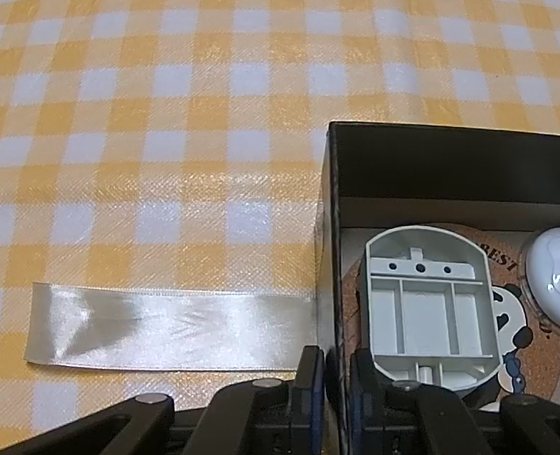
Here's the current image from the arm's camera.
* **depth margin the checkered table @ [198, 3] over the point at [38, 333]:** 3 inches
* **range to the point at [440, 187]:** 8 inches
* **straight-line distance the point at [43, 193] to the checkered table @ [198, 3]:** 5 inches
* **viewer distance to the point at [43, 193]:** 9 inches
* **the point at [497, 225] camera depth:** 8 inches
